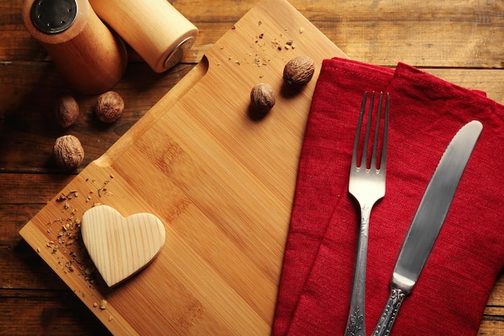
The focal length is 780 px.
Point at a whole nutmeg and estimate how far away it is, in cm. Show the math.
Position in the image: (68, 152)
Edge pixels: (65, 135), (71, 170)
Apparent size = sqrt((71 - 65)^2 + (170 - 135)^2) = 36 px
Real size ≈ 2.4 cm
Distance = focal length * real size / apparent size = 780 * 2.4 / 36 = 52.0 cm
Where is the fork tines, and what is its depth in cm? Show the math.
Position in the image: (368, 132)
Edge pixels: (368, 169), (380, 92)
Apparent size = sqrt((380 - 368)^2 + (169 - 92)^2) = 78 px
Real size ≈ 5.1 cm
Distance = focal length * real size / apparent size = 780 * 5.1 / 78 = 51.0 cm
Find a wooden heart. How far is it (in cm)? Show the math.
Position in the image: (121, 242)
Edge pixels: (82, 236), (162, 247)
Apparent size = sqrt((162 - 82)^2 + (247 - 236)^2) = 81 px
Real size ≈ 5.3 cm
Distance = focal length * real size / apparent size = 780 * 5.3 / 81 = 51.0 cm
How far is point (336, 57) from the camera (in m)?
0.533
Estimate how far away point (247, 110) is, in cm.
53.4
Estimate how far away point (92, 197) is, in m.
0.526
